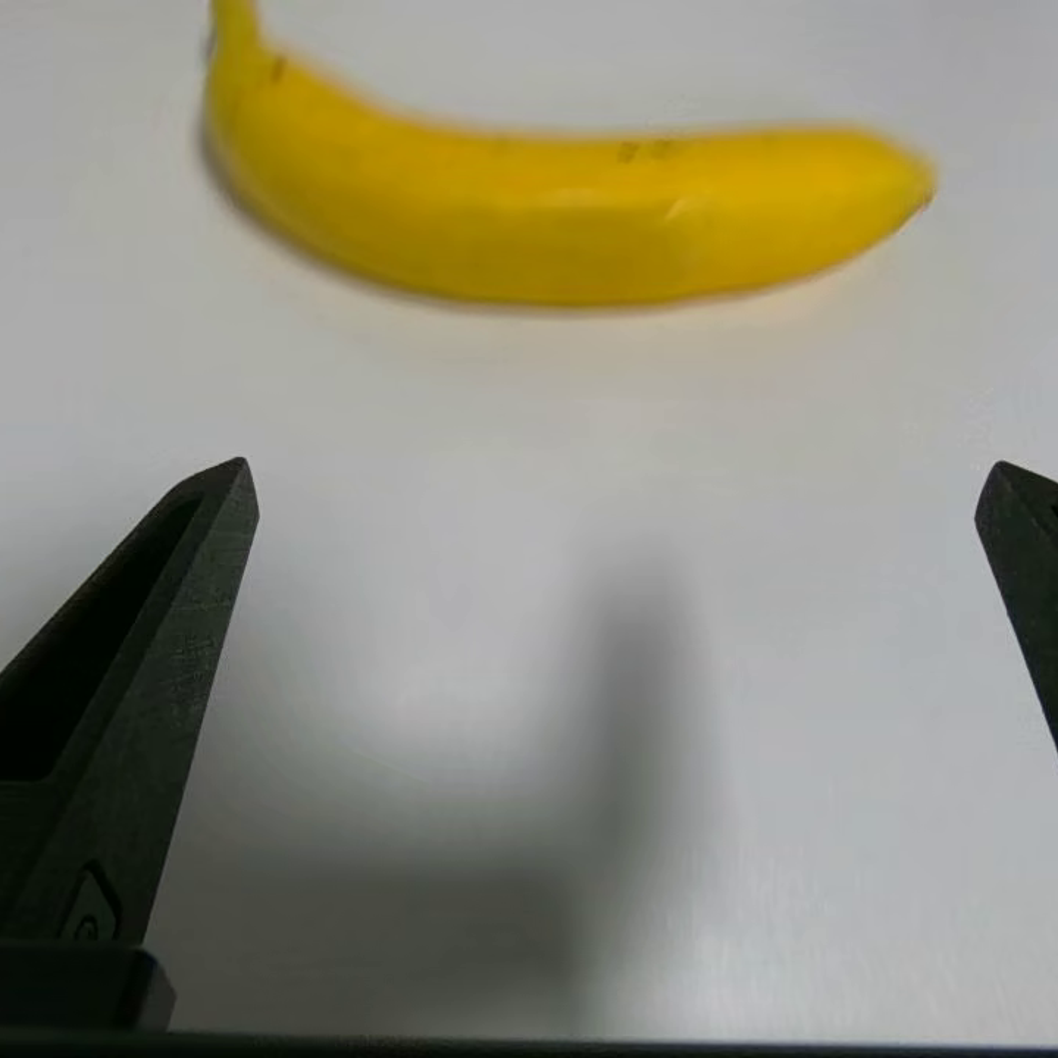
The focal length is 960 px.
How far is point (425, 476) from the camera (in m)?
0.220
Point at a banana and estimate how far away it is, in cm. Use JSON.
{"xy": [468, 215], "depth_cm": 21.7}
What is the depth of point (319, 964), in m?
0.176
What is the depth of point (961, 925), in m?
0.198
